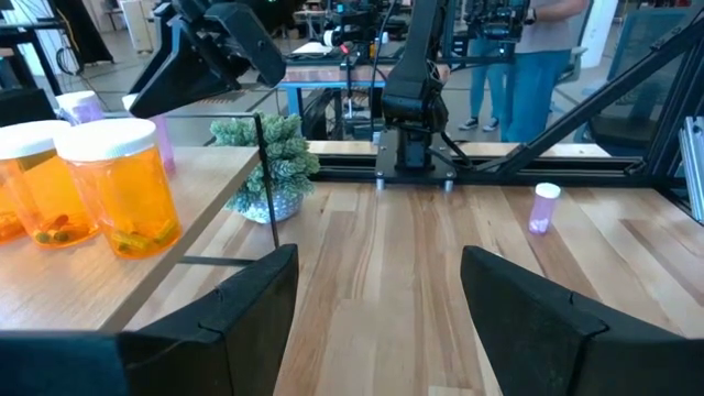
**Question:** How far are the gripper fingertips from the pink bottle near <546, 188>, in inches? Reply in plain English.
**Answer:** About 15.4 inches.

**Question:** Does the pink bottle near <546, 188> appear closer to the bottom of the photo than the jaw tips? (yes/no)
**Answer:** No.

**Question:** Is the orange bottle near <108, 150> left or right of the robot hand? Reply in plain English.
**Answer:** Left, that's it.

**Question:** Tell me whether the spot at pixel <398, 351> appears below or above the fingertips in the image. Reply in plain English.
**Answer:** The spot at pixel <398, 351> appears below the fingertips in the image.

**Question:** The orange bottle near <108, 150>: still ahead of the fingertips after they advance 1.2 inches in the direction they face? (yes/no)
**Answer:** Yes.

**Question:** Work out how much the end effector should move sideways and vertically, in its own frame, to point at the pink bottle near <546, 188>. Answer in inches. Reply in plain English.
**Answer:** It's 8.7 inches right and 3.0 inches down in the gripper's frame.

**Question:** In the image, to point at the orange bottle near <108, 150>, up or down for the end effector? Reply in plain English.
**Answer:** Up, as the camera sees it.

